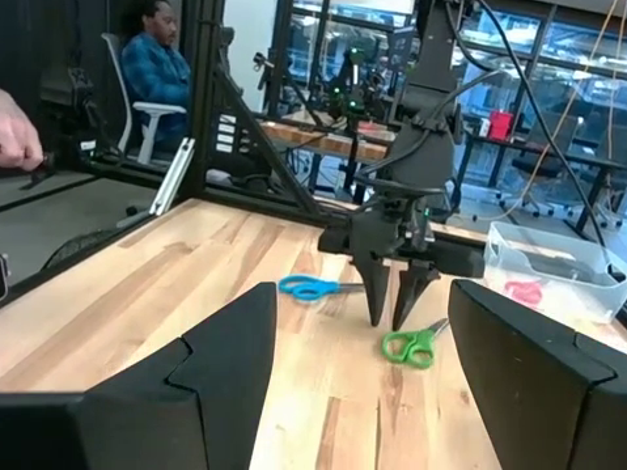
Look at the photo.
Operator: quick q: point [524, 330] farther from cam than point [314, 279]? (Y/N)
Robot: N
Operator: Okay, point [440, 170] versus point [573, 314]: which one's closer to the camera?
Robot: Point [440, 170] is nearer the lens.
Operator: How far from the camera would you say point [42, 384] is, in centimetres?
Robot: Estimated at 33.8 cm.
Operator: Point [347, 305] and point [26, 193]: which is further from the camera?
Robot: Point [26, 193].
